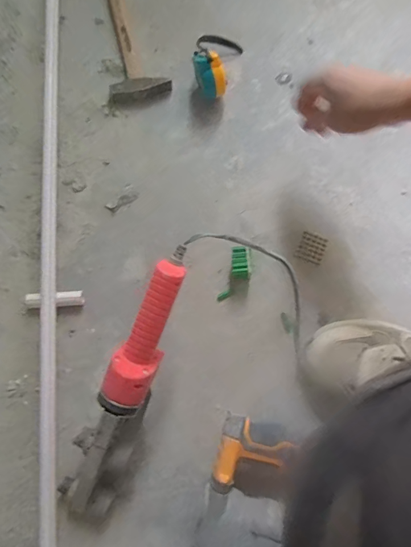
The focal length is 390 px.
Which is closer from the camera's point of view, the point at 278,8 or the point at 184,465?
the point at 184,465

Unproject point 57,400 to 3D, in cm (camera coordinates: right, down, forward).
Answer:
(-20.5, 17.6, 54.8)

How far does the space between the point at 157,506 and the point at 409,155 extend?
63.5 centimetres

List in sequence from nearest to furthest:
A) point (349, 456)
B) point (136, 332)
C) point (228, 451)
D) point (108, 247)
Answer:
point (349, 456)
point (136, 332)
point (228, 451)
point (108, 247)

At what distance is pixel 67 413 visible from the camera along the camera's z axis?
55.1 cm

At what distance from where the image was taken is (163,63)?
669 mm

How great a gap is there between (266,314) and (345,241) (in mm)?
166

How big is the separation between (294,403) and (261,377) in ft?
0.185

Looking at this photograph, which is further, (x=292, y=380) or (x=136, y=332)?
(x=292, y=380)

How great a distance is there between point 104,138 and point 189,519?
0.571m

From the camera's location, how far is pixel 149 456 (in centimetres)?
53.5

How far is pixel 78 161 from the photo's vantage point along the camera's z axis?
62.1cm

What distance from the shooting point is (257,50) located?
0.670 metres

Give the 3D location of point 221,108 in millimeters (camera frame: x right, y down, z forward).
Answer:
(27, -272, 651)

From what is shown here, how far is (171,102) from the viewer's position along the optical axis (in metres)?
0.651

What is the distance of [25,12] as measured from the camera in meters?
0.665

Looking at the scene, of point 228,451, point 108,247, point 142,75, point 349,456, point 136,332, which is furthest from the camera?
point 142,75

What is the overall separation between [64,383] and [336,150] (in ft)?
1.753

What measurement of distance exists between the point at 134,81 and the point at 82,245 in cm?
28.2

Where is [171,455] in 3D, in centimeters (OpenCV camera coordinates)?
(-4.6, 24.8, 53.6)

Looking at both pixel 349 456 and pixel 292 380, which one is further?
pixel 292 380

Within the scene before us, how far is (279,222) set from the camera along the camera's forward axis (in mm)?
605

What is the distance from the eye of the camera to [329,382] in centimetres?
51.4
